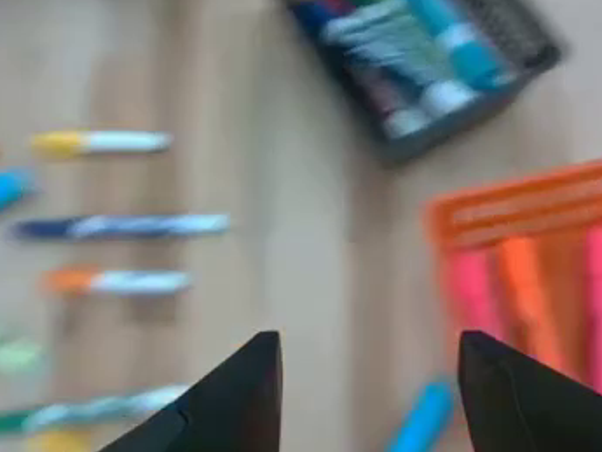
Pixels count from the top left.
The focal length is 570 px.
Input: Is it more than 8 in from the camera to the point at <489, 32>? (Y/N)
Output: Y.
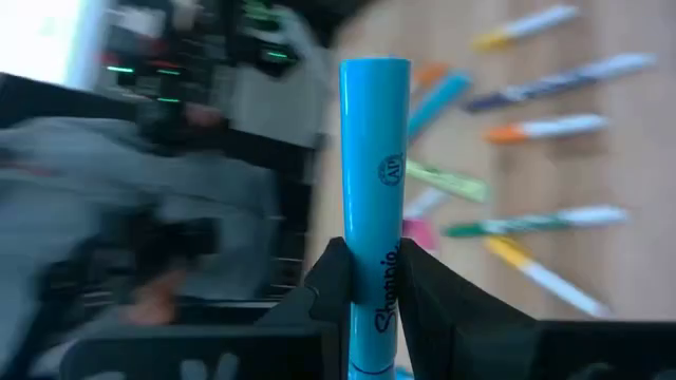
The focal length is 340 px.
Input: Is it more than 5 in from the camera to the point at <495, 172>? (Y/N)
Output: Y.
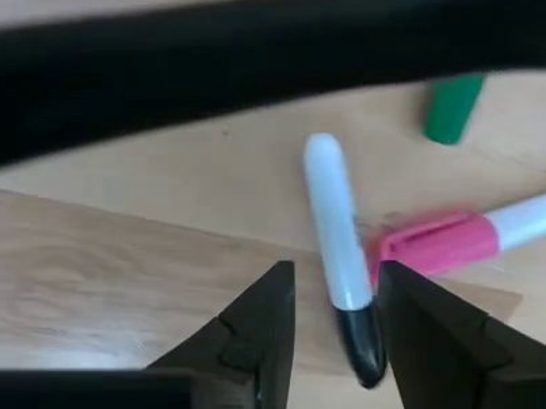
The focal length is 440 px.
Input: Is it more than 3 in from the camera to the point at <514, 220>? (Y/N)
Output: Y.
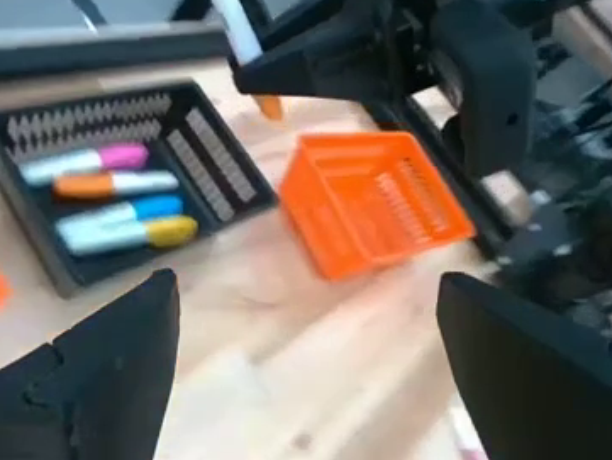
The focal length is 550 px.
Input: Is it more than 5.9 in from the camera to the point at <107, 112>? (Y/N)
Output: Y.
